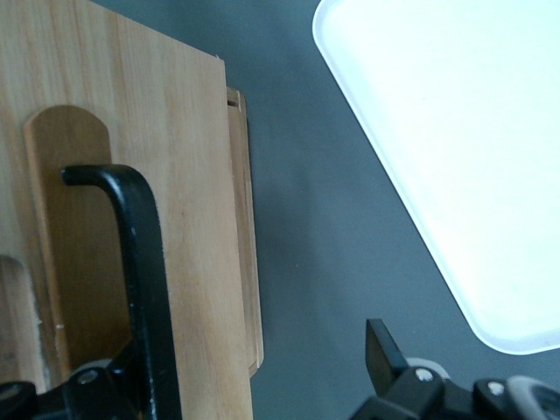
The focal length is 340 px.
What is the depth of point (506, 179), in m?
0.30
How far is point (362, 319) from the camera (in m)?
0.38
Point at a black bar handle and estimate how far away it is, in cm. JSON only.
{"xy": [127, 188], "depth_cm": 11.0}
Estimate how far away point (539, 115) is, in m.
0.28
